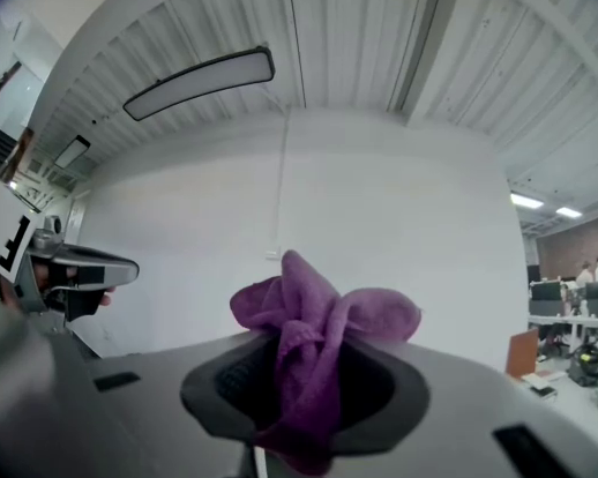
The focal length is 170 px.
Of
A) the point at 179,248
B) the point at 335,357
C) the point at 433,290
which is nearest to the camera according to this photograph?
the point at 335,357

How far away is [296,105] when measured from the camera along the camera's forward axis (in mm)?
1284

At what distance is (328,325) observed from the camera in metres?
0.087

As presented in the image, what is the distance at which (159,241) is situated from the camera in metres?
1.180

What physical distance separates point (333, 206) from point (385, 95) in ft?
3.467

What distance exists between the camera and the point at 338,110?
1.239 metres

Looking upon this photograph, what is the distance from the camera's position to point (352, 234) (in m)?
0.984

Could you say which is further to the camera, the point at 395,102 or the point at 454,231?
the point at 395,102

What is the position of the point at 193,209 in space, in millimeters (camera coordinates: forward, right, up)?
(1192, -787, 217)

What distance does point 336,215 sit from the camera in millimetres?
1026

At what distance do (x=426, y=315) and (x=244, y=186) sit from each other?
4.662ft

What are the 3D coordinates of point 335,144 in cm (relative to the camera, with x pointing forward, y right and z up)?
(115.1, 25.7, 68.2)

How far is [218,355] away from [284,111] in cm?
166.4

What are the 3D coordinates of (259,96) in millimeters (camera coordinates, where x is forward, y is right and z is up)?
(1191, -344, 1173)

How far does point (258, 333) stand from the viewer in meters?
0.098

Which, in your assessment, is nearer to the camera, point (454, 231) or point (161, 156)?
point (454, 231)

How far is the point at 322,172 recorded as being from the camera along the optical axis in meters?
1.108

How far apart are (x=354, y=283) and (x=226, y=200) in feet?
3.256

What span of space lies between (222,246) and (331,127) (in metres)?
1.181

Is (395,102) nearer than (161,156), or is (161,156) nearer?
(395,102)

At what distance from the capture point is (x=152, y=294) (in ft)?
3.570

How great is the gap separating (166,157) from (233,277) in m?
1.416

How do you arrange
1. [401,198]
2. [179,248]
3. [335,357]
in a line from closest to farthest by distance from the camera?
[335,357] < [401,198] < [179,248]
